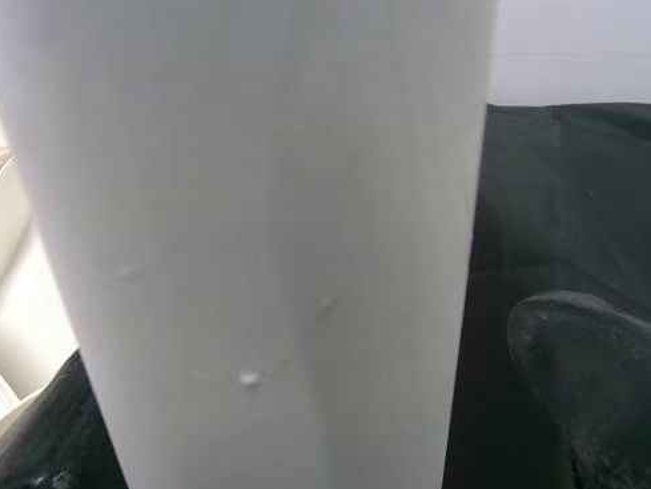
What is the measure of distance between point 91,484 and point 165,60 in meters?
0.046

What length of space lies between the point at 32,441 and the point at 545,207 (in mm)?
347

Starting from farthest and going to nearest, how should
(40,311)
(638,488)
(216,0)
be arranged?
(40,311)
(638,488)
(216,0)

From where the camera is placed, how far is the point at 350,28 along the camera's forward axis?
0.151ft

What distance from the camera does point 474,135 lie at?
0.064 m

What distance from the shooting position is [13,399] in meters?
0.200

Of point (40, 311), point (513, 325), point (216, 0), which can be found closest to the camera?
point (216, 0)

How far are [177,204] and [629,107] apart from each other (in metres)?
0.473

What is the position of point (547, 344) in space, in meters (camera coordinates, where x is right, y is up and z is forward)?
(0.034, -0.015, 0.083)

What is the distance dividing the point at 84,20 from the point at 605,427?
0.242 ft

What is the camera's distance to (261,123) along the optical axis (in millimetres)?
46

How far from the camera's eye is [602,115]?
0.441 m

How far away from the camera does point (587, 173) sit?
38.7 centimetres

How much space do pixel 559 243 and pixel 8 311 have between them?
298 millimetres

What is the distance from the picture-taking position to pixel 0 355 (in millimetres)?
232

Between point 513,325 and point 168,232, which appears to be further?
point 513,325

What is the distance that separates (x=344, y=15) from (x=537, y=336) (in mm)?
62

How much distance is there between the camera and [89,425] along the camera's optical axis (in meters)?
0.061

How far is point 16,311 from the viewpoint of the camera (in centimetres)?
25.9

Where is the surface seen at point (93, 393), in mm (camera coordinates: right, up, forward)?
(-28, -18, 63)

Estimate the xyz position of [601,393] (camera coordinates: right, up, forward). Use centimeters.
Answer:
(3.6, -2.0, 7.0)

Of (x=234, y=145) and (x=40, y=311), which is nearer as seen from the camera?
(x=234, y=145)

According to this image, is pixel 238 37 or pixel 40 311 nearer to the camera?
pixel 238 37
